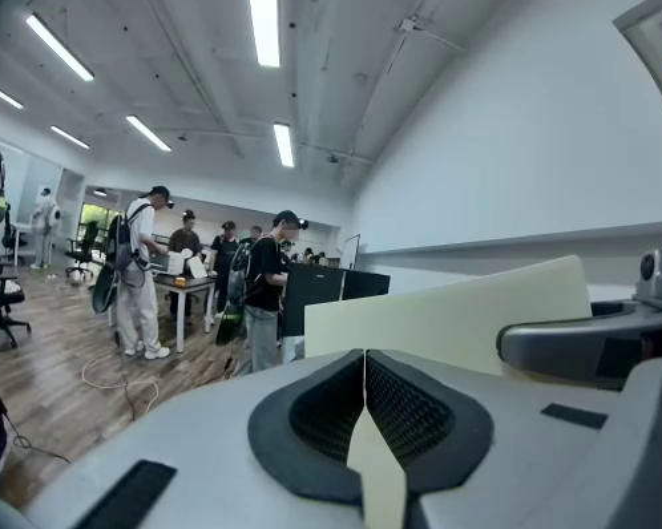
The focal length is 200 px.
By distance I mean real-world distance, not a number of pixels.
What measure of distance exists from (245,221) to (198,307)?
6.931ft

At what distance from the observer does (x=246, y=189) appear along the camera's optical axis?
4.25 m

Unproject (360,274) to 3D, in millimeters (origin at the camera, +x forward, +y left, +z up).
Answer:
(1441, -215, -74)

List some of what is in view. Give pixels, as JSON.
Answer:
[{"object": "folder", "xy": [382, 479]}]

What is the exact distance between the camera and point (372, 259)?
285.3cm

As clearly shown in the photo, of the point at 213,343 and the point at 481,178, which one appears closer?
the point at 481,178

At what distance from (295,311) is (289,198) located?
3665mm

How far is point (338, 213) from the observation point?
14.807ft

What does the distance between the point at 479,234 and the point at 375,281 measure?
0.81 m

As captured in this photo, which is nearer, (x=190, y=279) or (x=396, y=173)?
(x=396, y=173)

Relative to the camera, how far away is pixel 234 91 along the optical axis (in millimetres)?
2226

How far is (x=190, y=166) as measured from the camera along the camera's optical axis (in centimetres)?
398.7

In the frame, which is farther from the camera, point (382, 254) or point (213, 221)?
point (213, 221)

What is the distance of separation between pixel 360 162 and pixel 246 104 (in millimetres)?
2105

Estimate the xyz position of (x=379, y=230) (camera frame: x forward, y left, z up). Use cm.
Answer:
(229.5, -56.9, 40.2)

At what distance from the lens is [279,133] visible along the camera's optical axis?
2.34 metres

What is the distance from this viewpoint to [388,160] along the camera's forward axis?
7.764 ft

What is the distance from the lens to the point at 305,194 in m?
4.40
